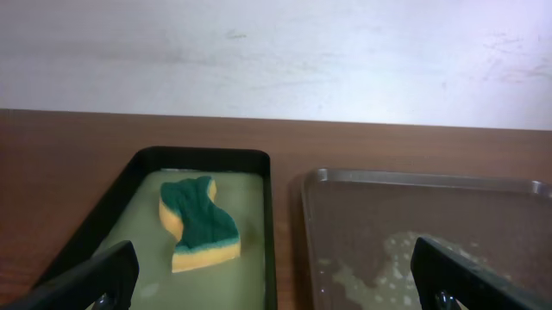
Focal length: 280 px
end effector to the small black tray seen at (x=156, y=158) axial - 29.9 cm
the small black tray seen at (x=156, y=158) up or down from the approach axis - down
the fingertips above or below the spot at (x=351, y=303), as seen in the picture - above
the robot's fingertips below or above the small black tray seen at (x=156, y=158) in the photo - below
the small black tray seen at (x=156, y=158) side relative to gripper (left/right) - left
